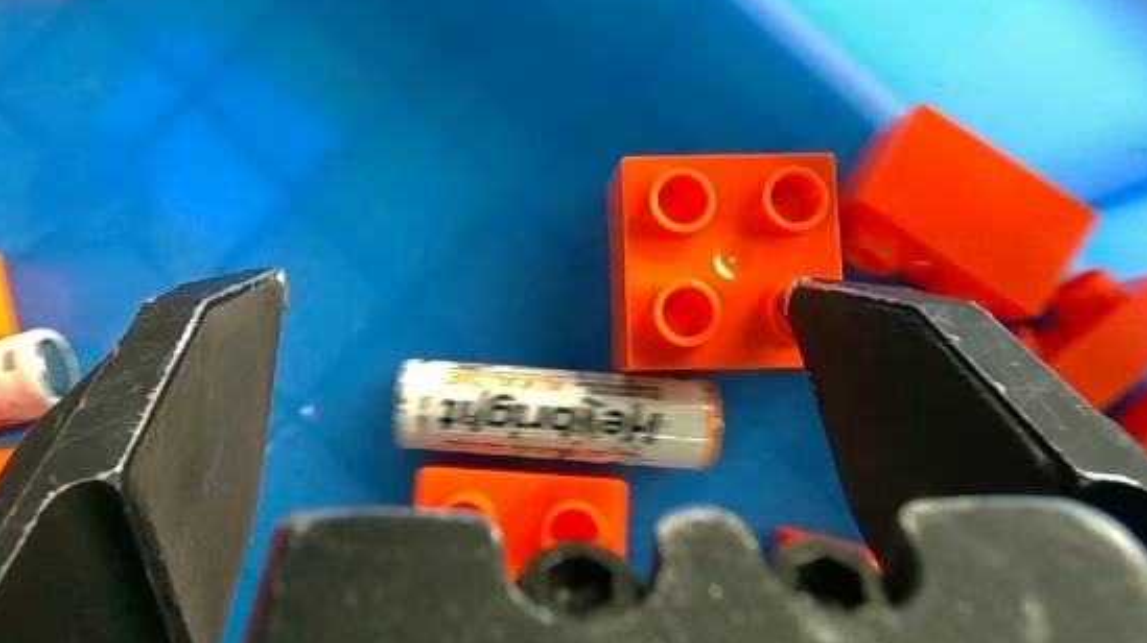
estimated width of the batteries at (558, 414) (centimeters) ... 1.3
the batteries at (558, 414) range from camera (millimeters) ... 118
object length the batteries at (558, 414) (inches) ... 1.8
